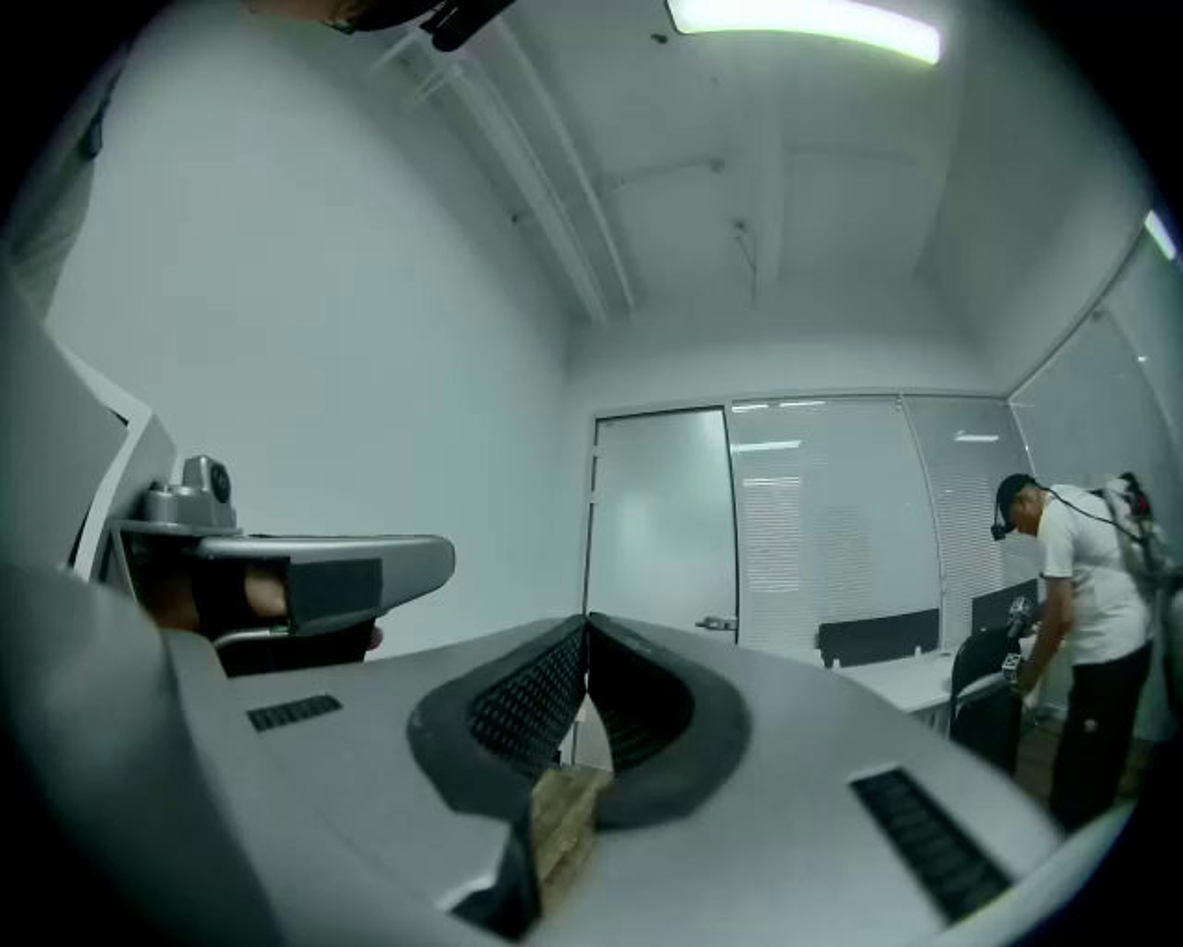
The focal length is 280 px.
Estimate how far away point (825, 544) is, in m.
1.250
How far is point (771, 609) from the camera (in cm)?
125.6
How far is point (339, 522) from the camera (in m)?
0.654
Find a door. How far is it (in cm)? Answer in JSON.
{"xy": [660, 526], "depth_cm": 161.8}
